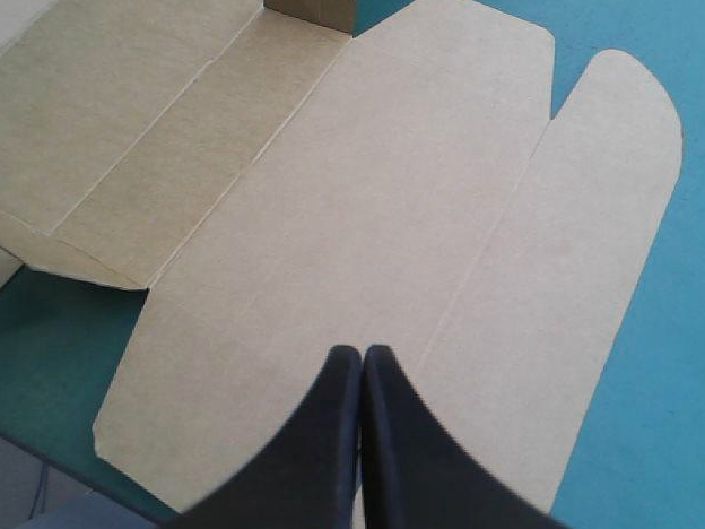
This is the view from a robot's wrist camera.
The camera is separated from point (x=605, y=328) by 36.9 centimetres.
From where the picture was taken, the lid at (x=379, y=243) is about 40.1 centimetres away.
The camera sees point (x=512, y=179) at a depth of 42.1 centimetres.
